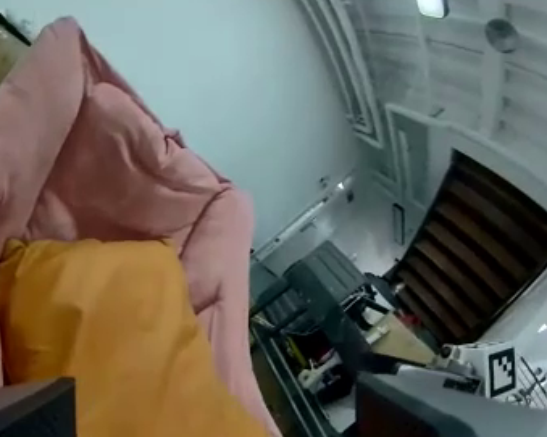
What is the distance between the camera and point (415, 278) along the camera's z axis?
309.7cm

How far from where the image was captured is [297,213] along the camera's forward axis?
141.81 inches

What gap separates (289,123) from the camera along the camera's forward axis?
2749 mm

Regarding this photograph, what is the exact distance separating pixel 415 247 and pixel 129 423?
3.357m

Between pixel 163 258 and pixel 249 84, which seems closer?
pixel 163 258

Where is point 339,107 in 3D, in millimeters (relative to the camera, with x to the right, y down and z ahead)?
(823, -1353, 2960)

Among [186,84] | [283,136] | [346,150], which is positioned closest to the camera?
[186,84]

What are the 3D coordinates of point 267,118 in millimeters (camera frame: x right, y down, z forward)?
(-45, -1059, 2573)

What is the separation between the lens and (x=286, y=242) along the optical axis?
12.261 ft

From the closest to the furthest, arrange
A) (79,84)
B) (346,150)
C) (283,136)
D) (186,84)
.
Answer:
(79,84) → (186,84) → (283,136) → (346,150)

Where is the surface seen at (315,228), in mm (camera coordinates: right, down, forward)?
(661, 145, 3904)

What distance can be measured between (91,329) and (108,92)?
38.6 centimetres

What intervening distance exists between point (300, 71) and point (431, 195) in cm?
213.4

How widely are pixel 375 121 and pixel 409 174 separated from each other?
2.777 ft

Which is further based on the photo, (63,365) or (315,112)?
(315,112)

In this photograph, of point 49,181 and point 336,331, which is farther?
point 336,331

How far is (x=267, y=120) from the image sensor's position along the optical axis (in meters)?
2.583

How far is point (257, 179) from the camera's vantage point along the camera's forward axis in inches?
115.43

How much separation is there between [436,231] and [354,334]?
2.229 m

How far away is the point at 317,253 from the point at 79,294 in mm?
1968

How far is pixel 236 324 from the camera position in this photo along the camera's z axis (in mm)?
534

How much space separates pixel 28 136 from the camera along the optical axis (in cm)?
20.7

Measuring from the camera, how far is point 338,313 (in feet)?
3.857
